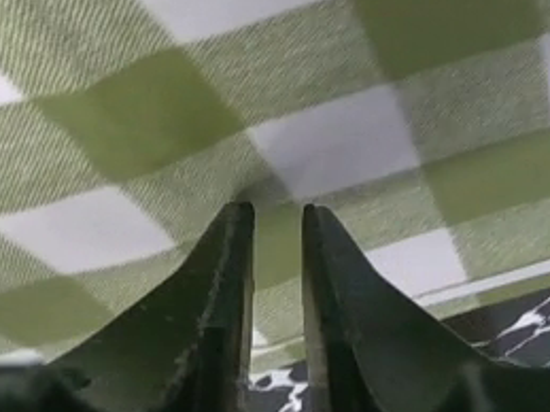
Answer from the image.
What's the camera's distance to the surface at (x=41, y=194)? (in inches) Its depth is about 5.6 in.
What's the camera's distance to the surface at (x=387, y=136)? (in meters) Depth: 0.140 m.
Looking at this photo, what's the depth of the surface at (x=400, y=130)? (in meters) Depth: 0.138 m.
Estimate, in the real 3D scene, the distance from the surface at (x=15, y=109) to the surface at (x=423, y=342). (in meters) Just about 0.071 m.
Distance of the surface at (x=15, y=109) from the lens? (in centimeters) Around 12.3 cm.
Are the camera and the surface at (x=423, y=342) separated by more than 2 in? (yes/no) yes
